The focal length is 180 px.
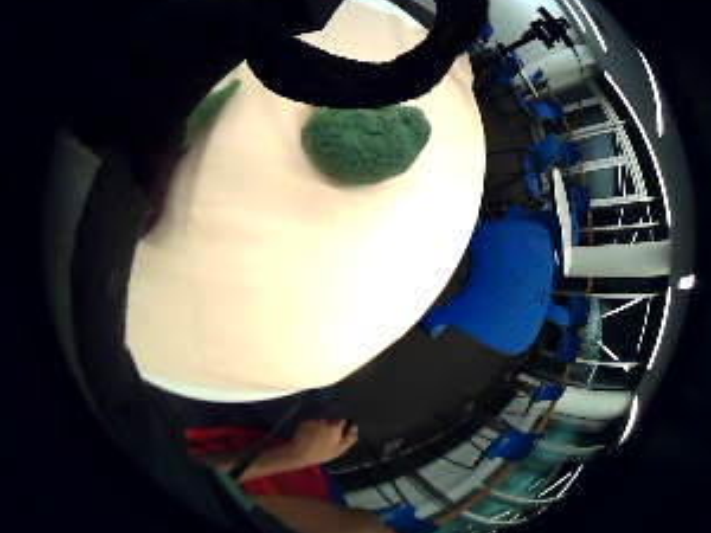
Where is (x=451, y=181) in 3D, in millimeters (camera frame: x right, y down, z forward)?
(172, -153, 274)

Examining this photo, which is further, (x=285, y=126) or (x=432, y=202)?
(x=432, y=202)

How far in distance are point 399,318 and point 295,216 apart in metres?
0.197

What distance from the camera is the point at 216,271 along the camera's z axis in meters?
0.161

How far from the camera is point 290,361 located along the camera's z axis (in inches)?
7.85

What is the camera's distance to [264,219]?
0.175 m

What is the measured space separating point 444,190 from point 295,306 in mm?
291

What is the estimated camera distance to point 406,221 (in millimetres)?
243

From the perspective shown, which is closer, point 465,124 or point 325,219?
point 325,219

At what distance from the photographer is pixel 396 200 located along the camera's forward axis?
234 millimetres

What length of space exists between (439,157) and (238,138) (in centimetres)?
30.5

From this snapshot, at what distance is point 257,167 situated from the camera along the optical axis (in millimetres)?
163

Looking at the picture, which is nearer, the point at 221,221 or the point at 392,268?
the point at 221,221

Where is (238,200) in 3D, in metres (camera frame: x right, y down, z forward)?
(-0.124, -0.068, 0.161)

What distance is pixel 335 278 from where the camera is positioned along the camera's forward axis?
0.697 feet

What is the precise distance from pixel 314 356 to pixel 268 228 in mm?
162

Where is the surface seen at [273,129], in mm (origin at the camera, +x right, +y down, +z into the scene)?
(-97, -158, 161)

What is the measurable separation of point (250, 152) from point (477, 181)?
0.411m

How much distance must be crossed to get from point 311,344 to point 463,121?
1.678 feet

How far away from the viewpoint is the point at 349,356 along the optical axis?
22.8 cm

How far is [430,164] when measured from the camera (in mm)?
251
